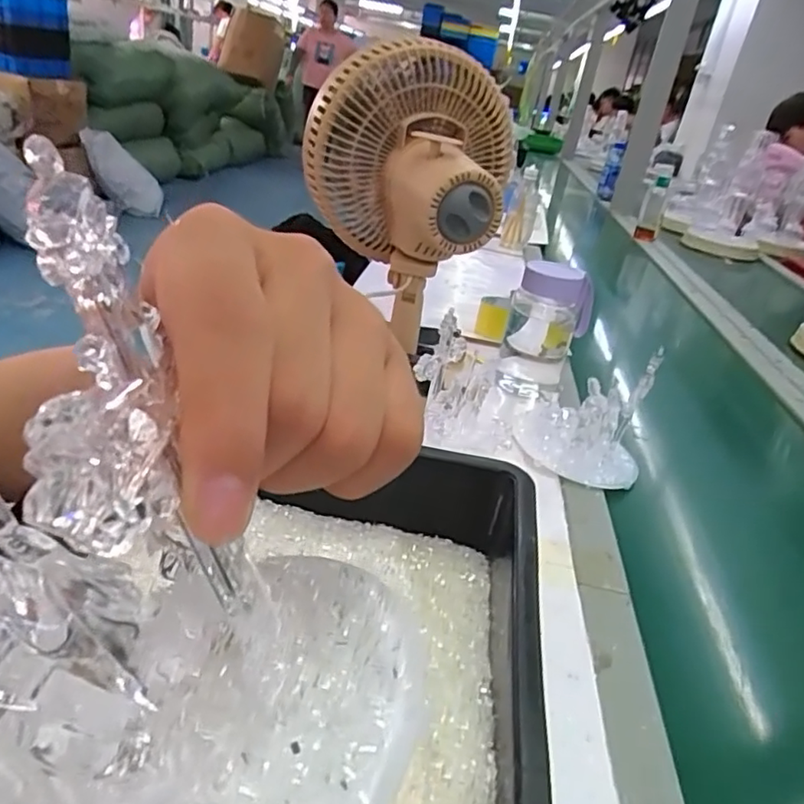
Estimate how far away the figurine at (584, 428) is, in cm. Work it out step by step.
Edge pixels: (516, 442), (663, 349)
Actual size ≈ 17.1 cm
Apparent size = sqrt((663 - 516)^2 + (442 - 349)^2) = 174 px
Focal length ≈ 610 px
Depth = focal length * actual size / apparent size = 610 * 17.1 / 174 = 59.9 cm
